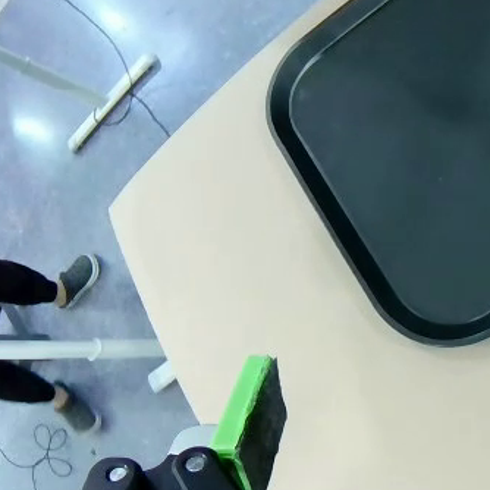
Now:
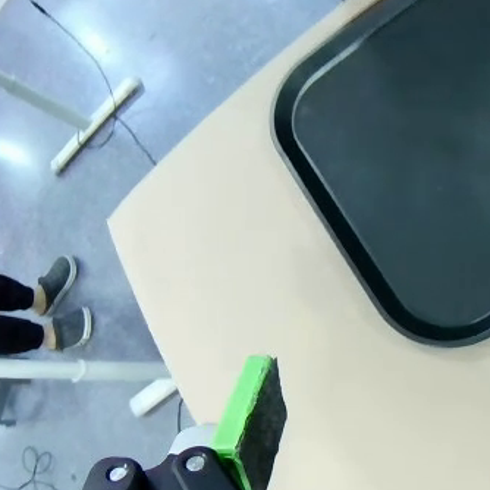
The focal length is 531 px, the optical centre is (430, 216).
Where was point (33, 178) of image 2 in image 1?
[51, 156]
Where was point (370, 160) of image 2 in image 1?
[369, 149]
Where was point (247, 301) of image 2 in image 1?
[246, 293]
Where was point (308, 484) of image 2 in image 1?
[307, 480]
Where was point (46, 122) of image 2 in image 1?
[63, 100]
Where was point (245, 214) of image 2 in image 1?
[244, 204]
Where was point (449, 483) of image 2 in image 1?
[447, 483]
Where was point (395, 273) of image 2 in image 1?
[394, 268]
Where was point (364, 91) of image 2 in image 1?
[364, 76]
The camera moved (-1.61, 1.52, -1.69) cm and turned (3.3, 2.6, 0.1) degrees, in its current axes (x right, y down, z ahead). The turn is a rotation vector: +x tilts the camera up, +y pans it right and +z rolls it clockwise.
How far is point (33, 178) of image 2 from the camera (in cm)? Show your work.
Match in image 1: (51, 156)
Lens distortion: too large to triangulate
Depth ≈ 171.9 cm
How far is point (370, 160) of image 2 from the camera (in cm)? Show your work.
Match in image 1: (369, 149)
Lens distortion: small
Corrected for the turn = (369, 149) rotated by (-3.3, -2.6, -0.1) degrees = (345, 180)
Shift in x = 345 - 370 = -25 px
Pixels from centre = 345 - 430 = -85 px
Depth = (focal length * move right - pixels from centre * move ahead) / shift = (531 * (-1.61) - (-85) * (-1.69)) / (-25) = (-854.91 - 143.65) / (-25) = -998.56 / (-25) = 39.9 cm
